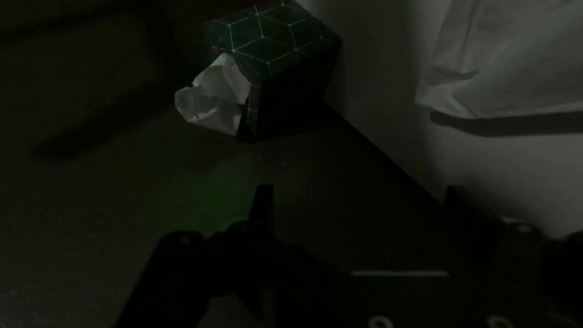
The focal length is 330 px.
The distance from the camera to point column 11, row 299 is 331 mm.
The photo places point column 554, row 234 at a depth of 348 mm.
From the lens, point column 5, row 243 is about 359 mm away.
From point column 11, row 299 to point column 499, row 113 it is 493 mm.
The vector from point column 232, row 91 to point column 554, row 234 has a length of 388 mm.
